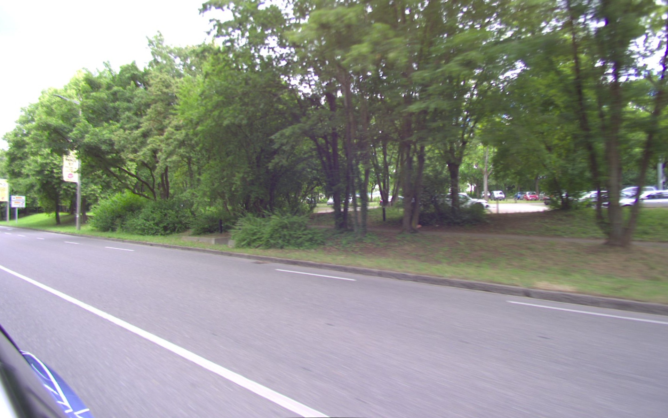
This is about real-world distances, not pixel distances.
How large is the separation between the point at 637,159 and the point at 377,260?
698 cm

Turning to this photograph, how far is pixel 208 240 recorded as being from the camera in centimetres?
1774

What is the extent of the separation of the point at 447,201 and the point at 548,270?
10.7 meters

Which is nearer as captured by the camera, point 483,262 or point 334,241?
point 483,262

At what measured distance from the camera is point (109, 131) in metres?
22.1

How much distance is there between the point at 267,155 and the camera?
16600 millimetres

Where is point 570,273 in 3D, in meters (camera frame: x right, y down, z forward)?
(5.37, 1.43, 7.73)

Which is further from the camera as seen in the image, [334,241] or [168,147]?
[168,147]

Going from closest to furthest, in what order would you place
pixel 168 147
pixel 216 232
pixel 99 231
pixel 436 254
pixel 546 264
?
pixel 546 264 < pixel 436 254 < pixel 168 147 < pixel 216 232 < pixel 99 231

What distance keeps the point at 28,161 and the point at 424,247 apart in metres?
49.2

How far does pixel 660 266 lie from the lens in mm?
7568

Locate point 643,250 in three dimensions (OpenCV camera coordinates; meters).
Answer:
(7.69, 1.02, 8.47)

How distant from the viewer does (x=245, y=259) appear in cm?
1241

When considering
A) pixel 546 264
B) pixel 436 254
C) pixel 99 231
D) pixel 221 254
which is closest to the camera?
pixel 546 264

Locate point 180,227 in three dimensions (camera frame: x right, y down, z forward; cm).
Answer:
(-962, 124, 2252)

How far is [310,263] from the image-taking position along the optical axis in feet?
34.3

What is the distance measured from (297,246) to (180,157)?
759 centimetres

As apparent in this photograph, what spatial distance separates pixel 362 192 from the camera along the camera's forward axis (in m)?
13.3

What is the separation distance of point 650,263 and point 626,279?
1.25 meters

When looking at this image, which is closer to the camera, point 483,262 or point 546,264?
point 546,264

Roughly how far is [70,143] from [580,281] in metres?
28.2

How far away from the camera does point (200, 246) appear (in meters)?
16.3

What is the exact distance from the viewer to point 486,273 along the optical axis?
811cm
